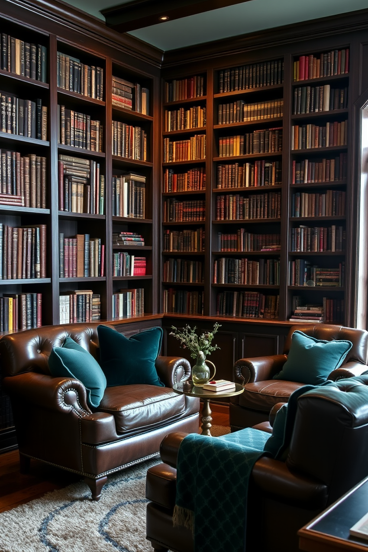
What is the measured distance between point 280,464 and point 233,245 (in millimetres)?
3545

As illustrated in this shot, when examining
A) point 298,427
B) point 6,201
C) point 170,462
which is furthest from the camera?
point 6,201

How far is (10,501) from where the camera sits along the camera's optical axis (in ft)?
10.6

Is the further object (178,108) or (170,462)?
(178,108)

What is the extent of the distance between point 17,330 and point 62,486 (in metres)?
1.37

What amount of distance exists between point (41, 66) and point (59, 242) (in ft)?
4.51

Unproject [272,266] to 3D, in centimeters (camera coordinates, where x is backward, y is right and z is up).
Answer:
(-518, 82, 8)

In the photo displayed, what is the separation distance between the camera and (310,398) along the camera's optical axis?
1938mm

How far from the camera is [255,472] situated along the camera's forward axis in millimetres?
2051

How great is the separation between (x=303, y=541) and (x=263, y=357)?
9.81 ft

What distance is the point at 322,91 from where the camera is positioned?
485 centimetres

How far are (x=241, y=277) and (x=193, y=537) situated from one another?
11.1ft

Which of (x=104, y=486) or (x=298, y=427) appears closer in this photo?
(x=298, y=427)

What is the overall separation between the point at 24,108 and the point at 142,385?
2.29 m

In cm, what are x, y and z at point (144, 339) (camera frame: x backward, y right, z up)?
(-409, -29, -46)

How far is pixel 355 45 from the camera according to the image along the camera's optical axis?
4655 millimetres

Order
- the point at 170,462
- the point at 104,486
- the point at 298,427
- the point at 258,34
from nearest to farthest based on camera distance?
the point at 298,427 → the point at 170,462 → the point at 104,486 → the point at 258,34

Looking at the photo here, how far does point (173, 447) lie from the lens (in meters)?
2.41

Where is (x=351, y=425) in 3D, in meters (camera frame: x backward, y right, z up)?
(-1.88, 0.56, -0.50)

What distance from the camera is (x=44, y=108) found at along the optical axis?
450 cm

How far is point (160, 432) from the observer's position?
3.70 m

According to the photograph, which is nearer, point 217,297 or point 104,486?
point 104,486

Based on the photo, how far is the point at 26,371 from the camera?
146 inches
